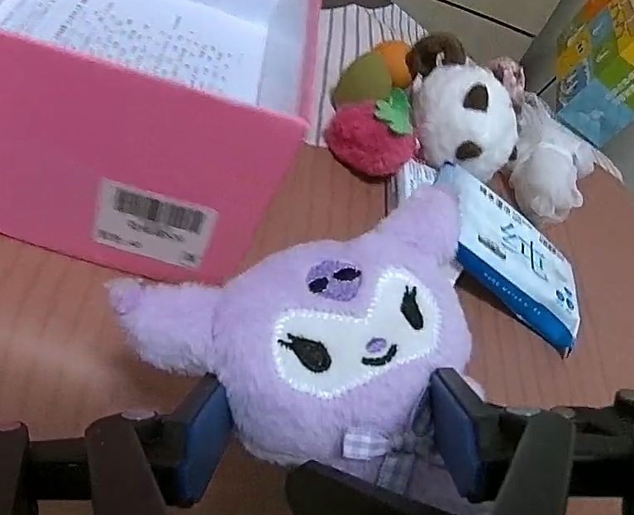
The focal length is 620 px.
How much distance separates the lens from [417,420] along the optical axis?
0.493 ft

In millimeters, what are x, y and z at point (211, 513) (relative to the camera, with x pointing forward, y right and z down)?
(225, -41, 100)

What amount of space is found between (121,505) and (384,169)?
0.33 metres

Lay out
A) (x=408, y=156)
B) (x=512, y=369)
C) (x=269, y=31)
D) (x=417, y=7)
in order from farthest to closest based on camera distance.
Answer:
(x=417, y=7)
(x=269, y=31)
(x=408, y=156)
(x=512, y=369)

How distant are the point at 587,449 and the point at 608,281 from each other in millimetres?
399

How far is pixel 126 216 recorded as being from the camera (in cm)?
25.2

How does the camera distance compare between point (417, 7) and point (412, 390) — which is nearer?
point (412, 390)

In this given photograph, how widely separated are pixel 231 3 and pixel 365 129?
177 mm

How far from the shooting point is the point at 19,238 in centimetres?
26.5

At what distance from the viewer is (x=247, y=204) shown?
0.25 m

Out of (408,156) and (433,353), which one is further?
(408,156)

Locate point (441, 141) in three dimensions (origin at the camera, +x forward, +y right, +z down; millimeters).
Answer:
(401, 83, -77)

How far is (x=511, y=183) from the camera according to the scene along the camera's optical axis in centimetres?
46.0

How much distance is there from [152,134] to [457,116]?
0.776ft

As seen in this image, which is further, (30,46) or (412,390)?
(30,46)

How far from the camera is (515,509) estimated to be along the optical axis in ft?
0.23

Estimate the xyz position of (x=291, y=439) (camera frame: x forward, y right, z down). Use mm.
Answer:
(144, -6, 44)

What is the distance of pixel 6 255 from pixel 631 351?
0.40 meters

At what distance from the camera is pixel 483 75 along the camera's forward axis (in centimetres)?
39.9

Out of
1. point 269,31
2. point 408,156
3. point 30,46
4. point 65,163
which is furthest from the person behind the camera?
point 269,31

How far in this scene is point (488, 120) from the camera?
394 mm

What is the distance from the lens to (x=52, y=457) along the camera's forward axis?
0.09m

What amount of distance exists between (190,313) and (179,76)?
27.3cm
